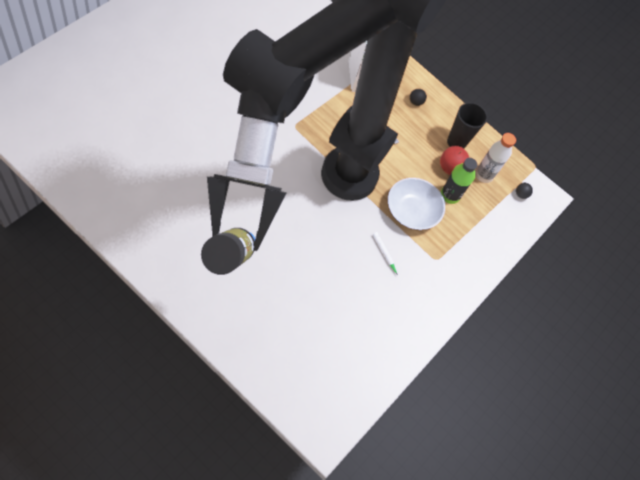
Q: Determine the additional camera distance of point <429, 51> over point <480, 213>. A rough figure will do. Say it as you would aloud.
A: one hundred two centimetres
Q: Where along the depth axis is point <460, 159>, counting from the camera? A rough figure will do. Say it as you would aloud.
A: one hundred sixty-five centimetres
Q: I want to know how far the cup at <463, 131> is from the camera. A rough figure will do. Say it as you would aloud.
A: one hundred sixty-six centimetres
